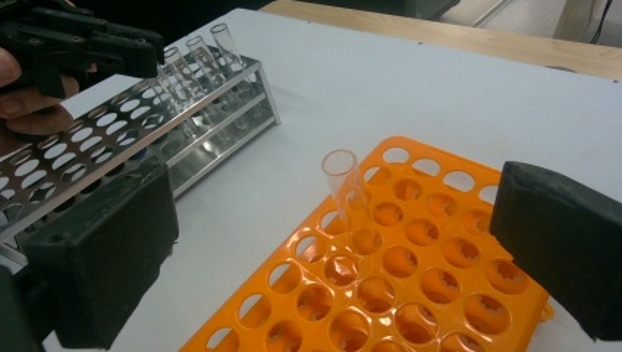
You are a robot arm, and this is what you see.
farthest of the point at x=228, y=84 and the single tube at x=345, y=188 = the point at x=228, y=84
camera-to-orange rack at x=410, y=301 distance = 0.154 m
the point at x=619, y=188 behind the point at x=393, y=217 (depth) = 0.031 m
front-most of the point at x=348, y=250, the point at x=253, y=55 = the point at x=348, y=250
